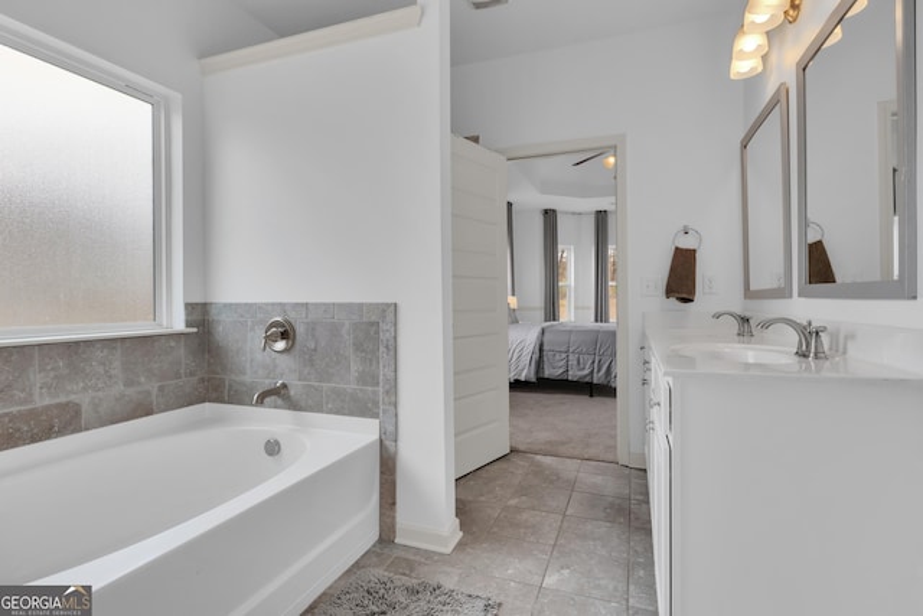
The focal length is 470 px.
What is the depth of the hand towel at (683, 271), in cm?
277.7
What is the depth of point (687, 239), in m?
2.83
